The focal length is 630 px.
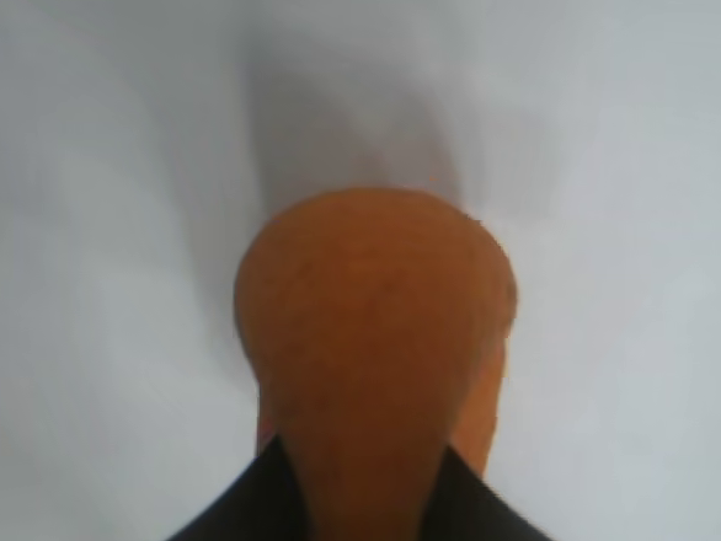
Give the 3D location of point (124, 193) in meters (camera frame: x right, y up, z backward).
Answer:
(-0.059, 0.019, -0.158)

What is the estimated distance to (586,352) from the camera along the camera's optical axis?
0.170m

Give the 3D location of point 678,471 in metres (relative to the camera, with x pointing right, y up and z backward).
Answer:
(0.091, -0.057, -0.183)

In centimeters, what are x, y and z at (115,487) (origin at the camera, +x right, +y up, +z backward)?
(-7.7, -6.8, -19.9)

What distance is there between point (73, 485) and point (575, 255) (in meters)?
0.165

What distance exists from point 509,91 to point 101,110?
9.5 centimetres

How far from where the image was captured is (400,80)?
14.2cm

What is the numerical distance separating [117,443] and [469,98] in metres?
0.142

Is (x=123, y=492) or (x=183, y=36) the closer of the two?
(x=183, y=36)

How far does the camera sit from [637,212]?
0.153 meters

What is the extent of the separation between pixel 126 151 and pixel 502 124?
3.55 inches

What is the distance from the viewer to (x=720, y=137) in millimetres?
144

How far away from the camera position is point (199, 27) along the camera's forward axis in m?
0.140

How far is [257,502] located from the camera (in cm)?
7.8

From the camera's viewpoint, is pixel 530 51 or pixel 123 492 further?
pixel 123 492

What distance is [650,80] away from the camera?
0.458 ft

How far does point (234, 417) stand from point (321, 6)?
115 millimetres

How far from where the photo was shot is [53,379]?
0.601ft

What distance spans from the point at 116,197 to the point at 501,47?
9.9 cm

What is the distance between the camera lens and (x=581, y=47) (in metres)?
0.137
